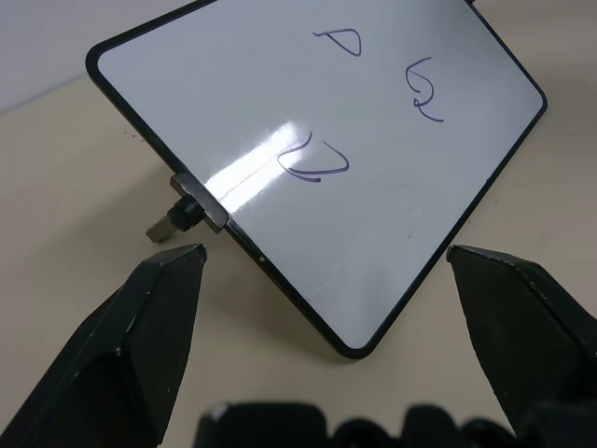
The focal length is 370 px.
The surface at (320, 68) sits 8.7 in from the camera.
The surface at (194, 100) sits 7.2 in from the camera.
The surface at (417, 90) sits 9.7 in from the camera.
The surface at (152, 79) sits 7.0 in from the camera.
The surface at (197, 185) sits 6.7 in from the camera.
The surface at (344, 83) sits 8.8 in from the camera.
